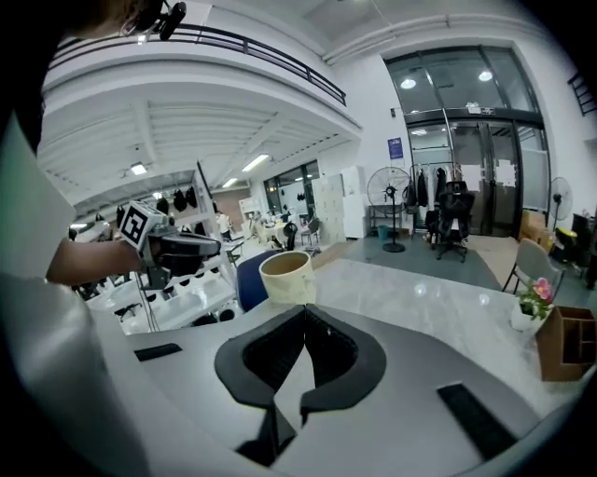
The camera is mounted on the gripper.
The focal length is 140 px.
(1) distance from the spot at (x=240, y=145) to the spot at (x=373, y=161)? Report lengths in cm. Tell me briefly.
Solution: The straight-line distance between the spot at (x=240, y=145) and the spot at (x=373, y=161) is 309.5 centimeters.
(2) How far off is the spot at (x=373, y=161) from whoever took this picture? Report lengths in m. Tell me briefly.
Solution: Measured from the camera, the spot at (x=373, y=161) is 2.871 meters away.
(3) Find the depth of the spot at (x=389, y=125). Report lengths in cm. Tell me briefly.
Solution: In this image, the depth of the spot at (x=389, y=125) is roughly 233.0 centimeters.
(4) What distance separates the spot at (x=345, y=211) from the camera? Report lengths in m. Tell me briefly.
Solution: The camera sees the spot at (x=345, y=211) at a depth of 3.296 meters.
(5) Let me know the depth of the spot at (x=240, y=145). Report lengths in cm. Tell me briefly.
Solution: The spot at (x=240, y=145) lies at roughly 272.0 centimeters from the camera.
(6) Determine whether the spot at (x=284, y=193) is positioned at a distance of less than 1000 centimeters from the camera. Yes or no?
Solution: Yes.
